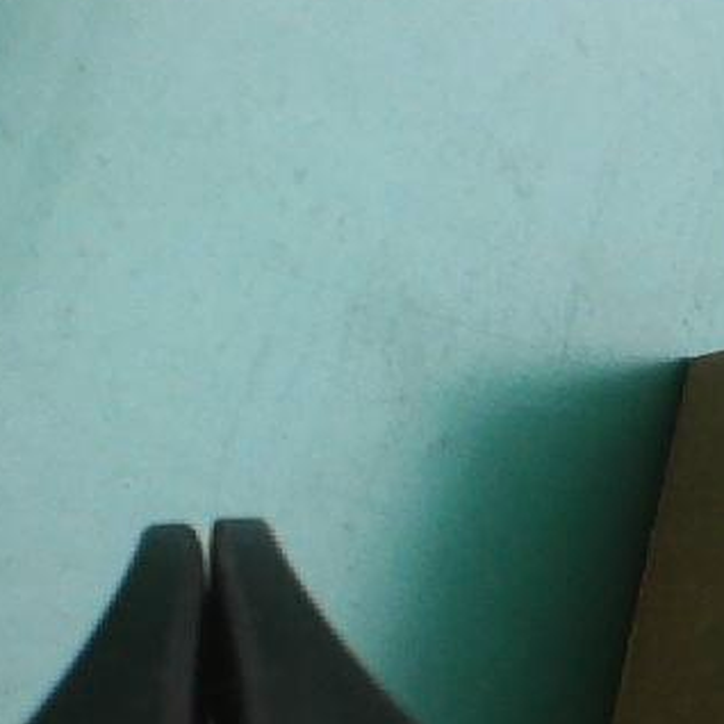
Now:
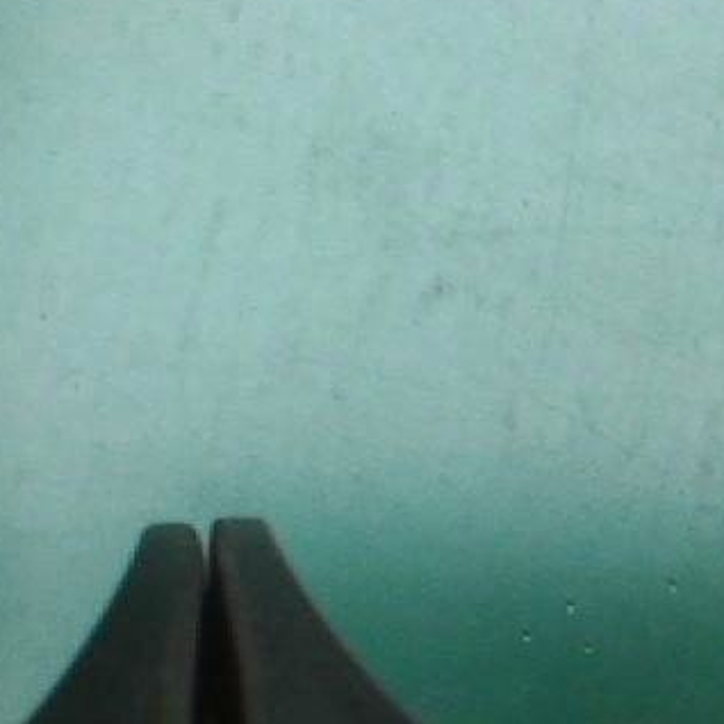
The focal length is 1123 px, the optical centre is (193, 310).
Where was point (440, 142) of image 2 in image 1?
[458, 313]
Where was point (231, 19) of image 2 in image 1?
[296, 182]
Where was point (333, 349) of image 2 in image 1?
[348, 484]
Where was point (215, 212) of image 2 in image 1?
[263, 347]
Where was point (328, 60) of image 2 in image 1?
[373, 229]
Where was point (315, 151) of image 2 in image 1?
[353, 306]
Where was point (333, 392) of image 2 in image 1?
[344, 523]
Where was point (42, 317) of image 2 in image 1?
[105, 419]
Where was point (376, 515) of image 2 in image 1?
[369, 641]
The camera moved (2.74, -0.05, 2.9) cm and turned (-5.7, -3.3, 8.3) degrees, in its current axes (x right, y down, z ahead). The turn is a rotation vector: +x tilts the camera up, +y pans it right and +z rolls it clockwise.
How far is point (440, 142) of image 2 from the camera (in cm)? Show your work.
In image 1: (458, 313)
Lens distortion: small
With the camera's turn undone = (458, 313) rotated by (5.7, 3.3, -8.3) degrees = (518, 156)
Disparity in x = 518 − 440 = 78 px
Pixels from centre = 518 − 193 = 325 px
Depth = (focal length × move right − pixels from centre × move ahead) ÷ disparity = (1123 × 2.74 − 325 × 2.9) ÷ 78 = (3077.02 − 942.5) ÷ 78 = 2134.52 ÷ 78 = 27.4 cm
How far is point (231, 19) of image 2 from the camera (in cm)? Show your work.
In image 1: (296, 182)
Lens distortion: small
With the camera's turn undone = (296, 182) rotated by (5.7, 3.3, -8.3) degrees = (336, 48)
Disparity in x = 336 − 231 = 105 px
Pixels from centre = 336 − 193 = 143 px
Depth = (focal length × move right − pixels from centre × move ahead) ÷ disparity = (1123 × 2.74 − 143 × 2.9) ÷ 105 = (3077.02 − 414.7) ÷ 105 = 2662.32 ÷ 105 = 25.4 cm
